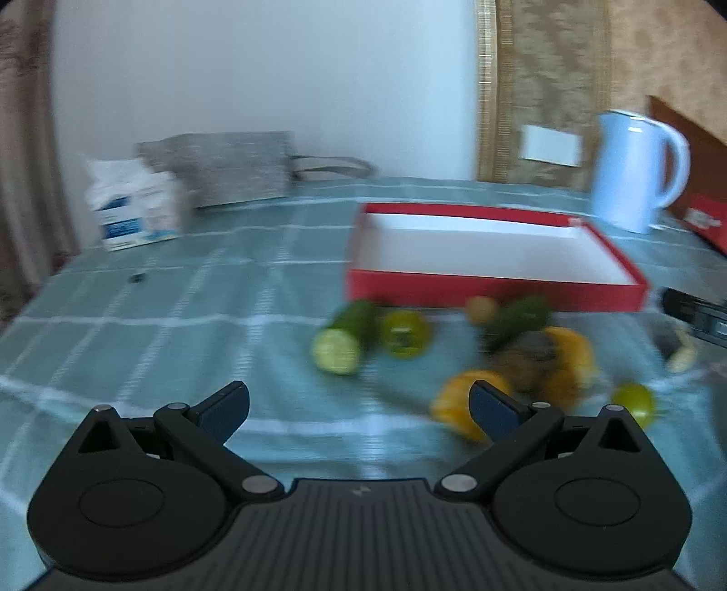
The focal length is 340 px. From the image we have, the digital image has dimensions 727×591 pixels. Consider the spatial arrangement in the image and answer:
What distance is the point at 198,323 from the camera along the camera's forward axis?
0.905 ft

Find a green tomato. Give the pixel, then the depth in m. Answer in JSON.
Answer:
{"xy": [405, 334], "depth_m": 0.224}

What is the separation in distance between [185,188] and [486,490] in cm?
54.8

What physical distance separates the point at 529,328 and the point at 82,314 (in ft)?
1.43

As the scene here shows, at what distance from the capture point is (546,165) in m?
0.74

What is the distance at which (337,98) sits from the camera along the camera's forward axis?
72.8 centimetres

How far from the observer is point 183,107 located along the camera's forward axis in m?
0.70

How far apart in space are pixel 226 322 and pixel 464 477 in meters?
0.26

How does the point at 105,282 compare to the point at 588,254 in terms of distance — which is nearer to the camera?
the point at 105,282

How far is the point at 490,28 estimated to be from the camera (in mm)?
544

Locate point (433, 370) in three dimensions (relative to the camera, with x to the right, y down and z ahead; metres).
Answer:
(0.051, 0.047, 0.230)

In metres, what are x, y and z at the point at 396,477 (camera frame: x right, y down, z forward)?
(0.019, 0.091, 0.162)

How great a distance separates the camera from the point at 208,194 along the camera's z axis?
521 mm

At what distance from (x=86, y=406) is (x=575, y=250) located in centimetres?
55.8

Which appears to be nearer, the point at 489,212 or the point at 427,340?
the point at 427,340

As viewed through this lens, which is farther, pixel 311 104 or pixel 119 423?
pixel 311 104

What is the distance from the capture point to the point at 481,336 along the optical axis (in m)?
0.23

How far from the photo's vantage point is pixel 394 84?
2.335 feet
